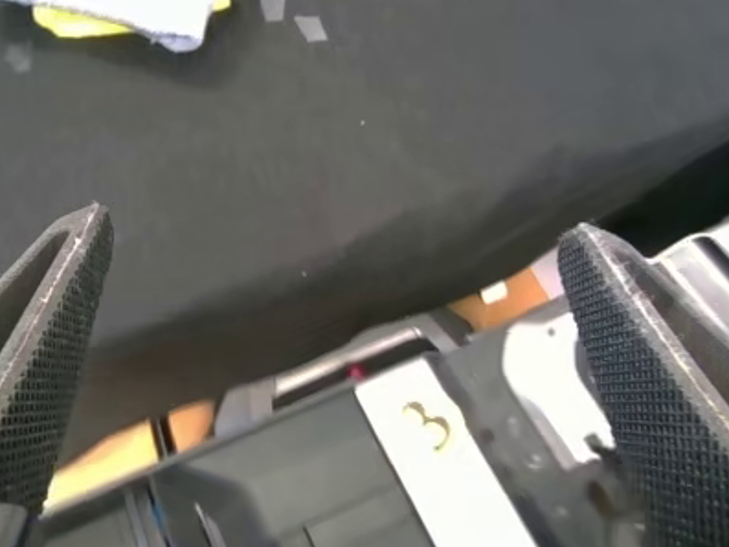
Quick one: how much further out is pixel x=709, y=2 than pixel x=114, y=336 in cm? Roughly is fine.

31

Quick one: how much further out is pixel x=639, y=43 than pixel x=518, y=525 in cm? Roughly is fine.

27

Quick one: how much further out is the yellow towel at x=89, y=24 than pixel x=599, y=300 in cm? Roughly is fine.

30

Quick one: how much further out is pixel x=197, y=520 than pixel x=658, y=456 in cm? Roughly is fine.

21

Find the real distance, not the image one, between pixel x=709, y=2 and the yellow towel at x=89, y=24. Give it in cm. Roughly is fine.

62

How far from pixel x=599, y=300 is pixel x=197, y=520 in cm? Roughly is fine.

26

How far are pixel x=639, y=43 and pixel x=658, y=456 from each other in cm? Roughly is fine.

62

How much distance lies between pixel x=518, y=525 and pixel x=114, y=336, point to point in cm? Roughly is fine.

27

